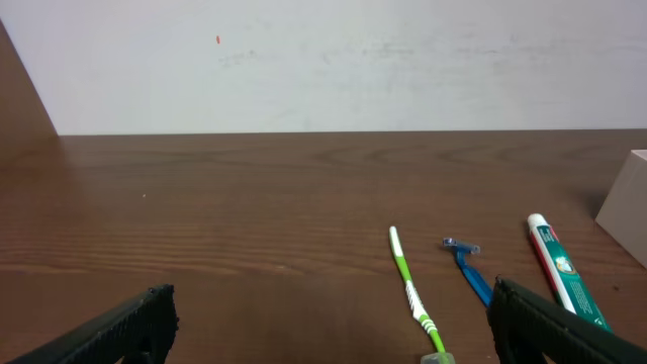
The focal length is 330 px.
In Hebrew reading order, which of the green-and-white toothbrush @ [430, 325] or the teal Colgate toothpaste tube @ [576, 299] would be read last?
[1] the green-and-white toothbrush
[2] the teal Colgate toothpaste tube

1

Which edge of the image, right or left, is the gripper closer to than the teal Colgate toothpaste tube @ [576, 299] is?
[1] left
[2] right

1

